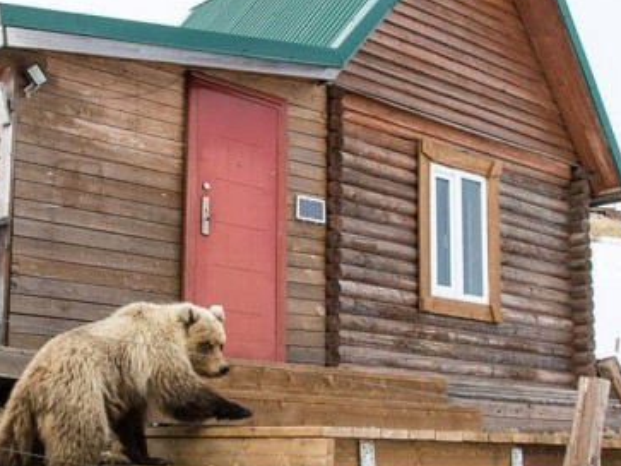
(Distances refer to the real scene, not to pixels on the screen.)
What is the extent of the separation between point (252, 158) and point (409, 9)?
10.4ft

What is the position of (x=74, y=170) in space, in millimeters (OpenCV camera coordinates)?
(-1910, -505, 9132)

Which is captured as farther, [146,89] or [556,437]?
[146,89]

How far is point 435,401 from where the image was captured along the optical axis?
999 cm

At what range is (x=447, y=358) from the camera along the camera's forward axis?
12328mm

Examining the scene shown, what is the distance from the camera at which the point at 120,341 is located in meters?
7.06

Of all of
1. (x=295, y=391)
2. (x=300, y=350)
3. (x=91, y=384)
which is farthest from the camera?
(x=300, y=350)

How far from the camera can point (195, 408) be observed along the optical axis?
7.07 meters

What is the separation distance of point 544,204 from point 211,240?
560 centimetres

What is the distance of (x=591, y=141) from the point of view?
14.4 meters

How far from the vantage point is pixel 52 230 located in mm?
8906

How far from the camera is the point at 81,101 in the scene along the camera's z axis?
924cm

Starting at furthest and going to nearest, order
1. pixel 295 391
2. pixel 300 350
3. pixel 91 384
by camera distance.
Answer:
1. pixel 300 350
2. pixel 295 391
3. pixel 91 384

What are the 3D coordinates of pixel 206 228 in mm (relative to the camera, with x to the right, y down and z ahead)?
(-920, -38, 9996)

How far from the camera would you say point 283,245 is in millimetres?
10666

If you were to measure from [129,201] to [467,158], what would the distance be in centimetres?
482

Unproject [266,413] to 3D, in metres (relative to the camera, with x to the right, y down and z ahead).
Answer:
(-0.31, 1.26, 7.96)

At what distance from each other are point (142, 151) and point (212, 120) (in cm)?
84

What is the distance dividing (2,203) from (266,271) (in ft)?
8.80

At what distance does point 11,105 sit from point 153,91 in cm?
136

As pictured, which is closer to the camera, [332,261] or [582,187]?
[332,261]

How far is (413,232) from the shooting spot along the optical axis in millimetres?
12163

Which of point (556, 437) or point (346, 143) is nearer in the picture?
point (556, 437)
